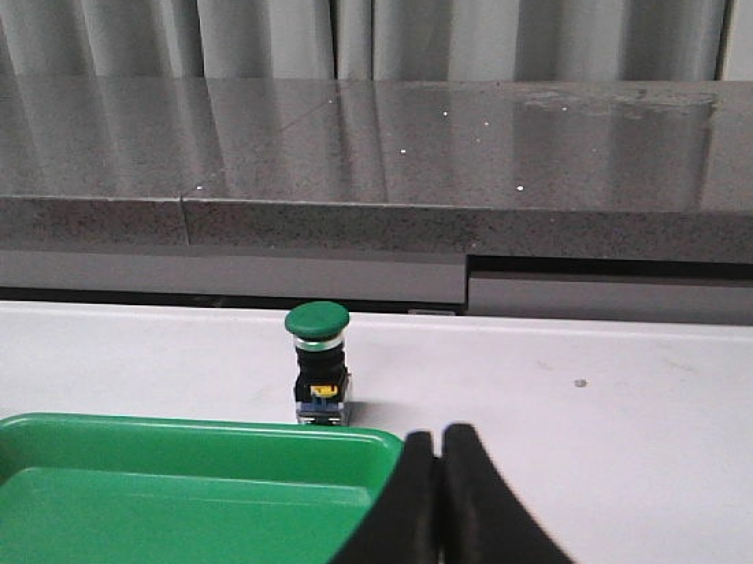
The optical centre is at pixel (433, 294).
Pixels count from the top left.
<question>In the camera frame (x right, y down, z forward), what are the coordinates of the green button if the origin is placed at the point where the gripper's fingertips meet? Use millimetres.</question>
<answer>(-72, -17, 278)</answer>
